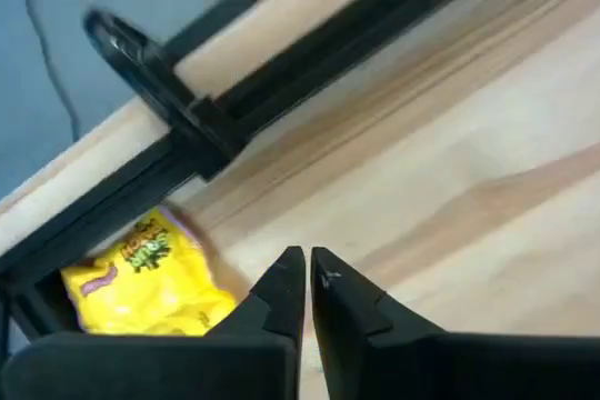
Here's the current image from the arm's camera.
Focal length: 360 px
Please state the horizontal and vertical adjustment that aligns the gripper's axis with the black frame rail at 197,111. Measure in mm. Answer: It's 39 mm left and 42 mm up.
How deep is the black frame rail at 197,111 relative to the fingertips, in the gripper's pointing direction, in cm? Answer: The black frame rail at 197,111 is 3.7 cm ahead.
